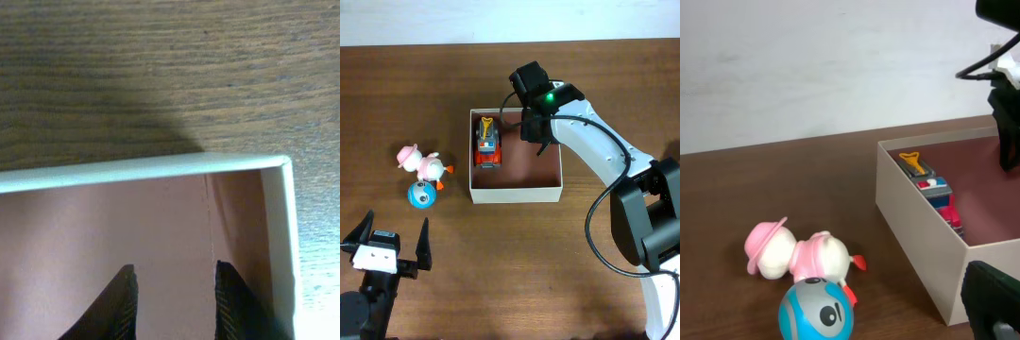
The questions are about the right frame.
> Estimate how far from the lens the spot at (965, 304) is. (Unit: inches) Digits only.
3.9
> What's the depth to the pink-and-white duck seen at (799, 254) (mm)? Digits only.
294
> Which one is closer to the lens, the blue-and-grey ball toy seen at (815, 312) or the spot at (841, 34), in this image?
blue-and-grey ball toy seen at (815, 312)
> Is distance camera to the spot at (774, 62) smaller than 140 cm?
Yes.
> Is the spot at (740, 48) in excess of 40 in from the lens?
No.
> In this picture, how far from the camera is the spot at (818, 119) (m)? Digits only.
0.625
